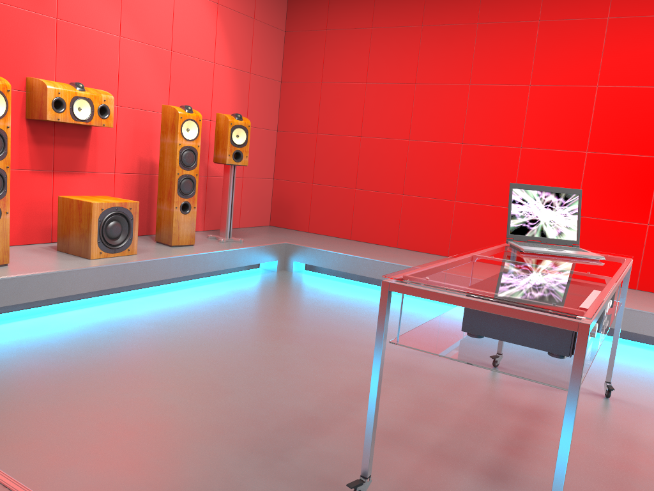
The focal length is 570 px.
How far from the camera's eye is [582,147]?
4413mm

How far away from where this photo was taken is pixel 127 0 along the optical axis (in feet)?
13.7

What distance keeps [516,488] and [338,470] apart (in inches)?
23.0

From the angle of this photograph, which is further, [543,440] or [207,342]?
[207,342]

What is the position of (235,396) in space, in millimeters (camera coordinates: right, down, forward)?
(-381, 625, 2352)

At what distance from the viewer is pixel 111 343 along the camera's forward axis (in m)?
2.82

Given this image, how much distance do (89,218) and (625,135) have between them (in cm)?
385

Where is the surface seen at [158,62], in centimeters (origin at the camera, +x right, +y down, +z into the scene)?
(-133, -145, 449)

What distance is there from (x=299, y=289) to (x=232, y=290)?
534 millimetres

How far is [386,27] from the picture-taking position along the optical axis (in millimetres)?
5198

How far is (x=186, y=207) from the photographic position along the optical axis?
430cm

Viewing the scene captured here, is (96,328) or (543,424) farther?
(96,328)

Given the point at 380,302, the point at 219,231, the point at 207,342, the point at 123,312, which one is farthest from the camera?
the point at 219,231

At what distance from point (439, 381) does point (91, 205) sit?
7.57 feet

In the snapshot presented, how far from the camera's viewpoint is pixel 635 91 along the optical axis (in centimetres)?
420

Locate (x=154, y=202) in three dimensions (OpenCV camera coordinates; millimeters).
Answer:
(-1425, -356, 4673)

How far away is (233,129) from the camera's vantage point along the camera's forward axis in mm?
4572

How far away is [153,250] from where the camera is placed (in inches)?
159

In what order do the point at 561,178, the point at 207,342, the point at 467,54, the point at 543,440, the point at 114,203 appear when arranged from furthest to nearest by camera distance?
the point at 467,54
the point at 561,178
the point at 114,203
the point at 207,342
the point at 543,440

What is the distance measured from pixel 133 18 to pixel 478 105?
2.84 m

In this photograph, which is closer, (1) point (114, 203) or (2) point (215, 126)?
(1) point (114, 203)

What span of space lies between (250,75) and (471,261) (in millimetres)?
4006

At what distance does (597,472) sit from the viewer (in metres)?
2.01
